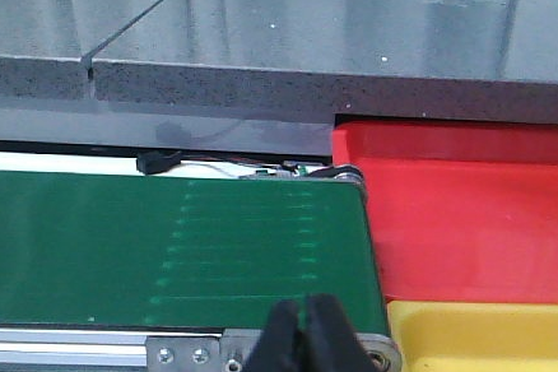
Which side of the image, left or right, is nearer to the red tray at x=489, y=213?
right

Which side edge of the frame is the red tray at x=489, y=213 farthest from: left or right?
left

